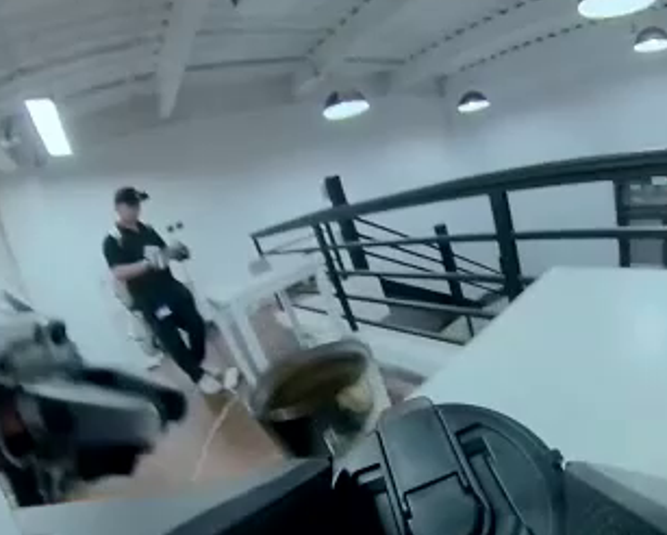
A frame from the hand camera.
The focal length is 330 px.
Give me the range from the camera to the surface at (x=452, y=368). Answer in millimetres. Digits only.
418

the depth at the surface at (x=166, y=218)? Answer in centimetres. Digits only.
398.1

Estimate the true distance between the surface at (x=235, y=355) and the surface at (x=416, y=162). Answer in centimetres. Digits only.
462.9

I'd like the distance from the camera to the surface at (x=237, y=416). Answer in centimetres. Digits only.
201.0

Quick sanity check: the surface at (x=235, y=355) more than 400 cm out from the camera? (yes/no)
no

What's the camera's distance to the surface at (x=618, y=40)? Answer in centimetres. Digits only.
304.0

